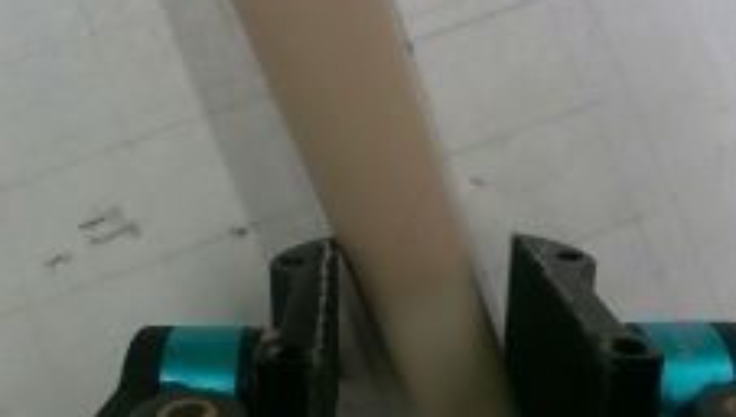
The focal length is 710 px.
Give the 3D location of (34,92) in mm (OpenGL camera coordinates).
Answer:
(-54, 19, -115)

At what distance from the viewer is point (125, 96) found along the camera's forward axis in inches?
4.54

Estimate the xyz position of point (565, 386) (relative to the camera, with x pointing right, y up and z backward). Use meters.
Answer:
(0.021, -0.019, -0.075)

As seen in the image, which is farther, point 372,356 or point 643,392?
point 372,356

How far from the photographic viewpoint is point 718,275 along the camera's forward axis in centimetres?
11.3

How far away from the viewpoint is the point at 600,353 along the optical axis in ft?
0.218

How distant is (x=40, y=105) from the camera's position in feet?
0.377

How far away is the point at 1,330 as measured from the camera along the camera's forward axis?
10.8 centimetres

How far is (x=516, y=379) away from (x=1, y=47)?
0.096m

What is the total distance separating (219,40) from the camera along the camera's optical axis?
0.118 metres

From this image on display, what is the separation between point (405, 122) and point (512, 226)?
29 millimetres

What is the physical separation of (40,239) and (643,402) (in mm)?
91

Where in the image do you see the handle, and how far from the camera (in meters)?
[395,206], 0.093 meters

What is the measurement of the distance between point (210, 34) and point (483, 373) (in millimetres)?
70

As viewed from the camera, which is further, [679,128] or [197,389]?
[679,128]

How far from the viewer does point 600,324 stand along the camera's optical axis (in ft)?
0.231

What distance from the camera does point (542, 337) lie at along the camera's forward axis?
8.1cm
